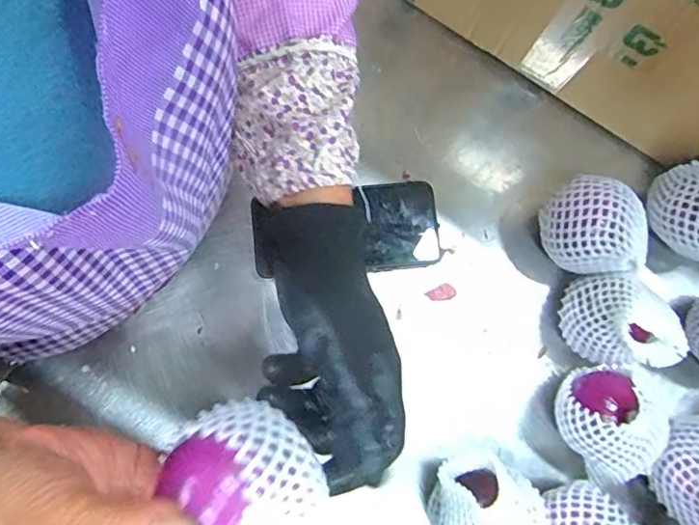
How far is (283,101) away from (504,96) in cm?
33.4

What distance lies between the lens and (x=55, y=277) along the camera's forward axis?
24.2 cm

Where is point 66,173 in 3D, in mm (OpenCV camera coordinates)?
(-111, -35, 206)

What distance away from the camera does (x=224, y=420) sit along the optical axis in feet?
0.881

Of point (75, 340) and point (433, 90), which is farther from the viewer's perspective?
point (433, 90)

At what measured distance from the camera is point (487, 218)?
52.1 cm

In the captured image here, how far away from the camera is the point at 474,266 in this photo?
50.9 cm

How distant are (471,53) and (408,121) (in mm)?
103

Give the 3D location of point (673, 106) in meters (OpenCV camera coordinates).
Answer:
(0.261, -0.126, 0.451)

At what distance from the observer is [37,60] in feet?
0.557

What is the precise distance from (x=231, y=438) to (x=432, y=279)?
28.5 centimetres

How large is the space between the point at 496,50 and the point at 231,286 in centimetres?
33.6

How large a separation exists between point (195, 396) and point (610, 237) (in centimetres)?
36.8

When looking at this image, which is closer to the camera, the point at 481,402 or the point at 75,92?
the point at 75,92

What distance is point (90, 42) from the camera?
7.03 inches

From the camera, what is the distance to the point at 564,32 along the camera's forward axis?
45.2 centimetres

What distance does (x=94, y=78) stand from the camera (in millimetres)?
189

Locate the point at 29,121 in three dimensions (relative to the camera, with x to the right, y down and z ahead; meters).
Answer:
(-0.111, -0.049, 0.181)

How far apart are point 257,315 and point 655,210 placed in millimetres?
365

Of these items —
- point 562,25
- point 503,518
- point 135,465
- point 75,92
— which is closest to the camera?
point 75,92

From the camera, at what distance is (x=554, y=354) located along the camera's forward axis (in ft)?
1.634

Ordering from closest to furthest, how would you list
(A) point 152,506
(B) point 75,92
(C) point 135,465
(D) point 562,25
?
1. (B) point 75,92
2. (A) point 152,506
3. (C) point 135,465
4. (D) point 562,25

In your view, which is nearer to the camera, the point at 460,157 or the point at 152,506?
the point at 152,506
